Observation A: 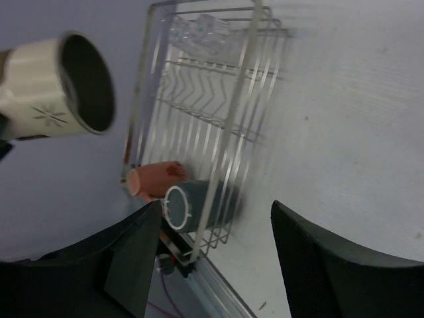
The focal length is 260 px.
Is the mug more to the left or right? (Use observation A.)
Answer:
Left
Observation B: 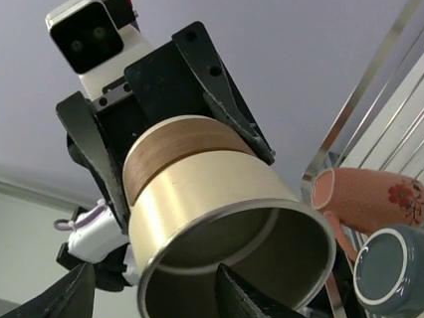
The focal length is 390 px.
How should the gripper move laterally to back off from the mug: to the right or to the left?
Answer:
Left
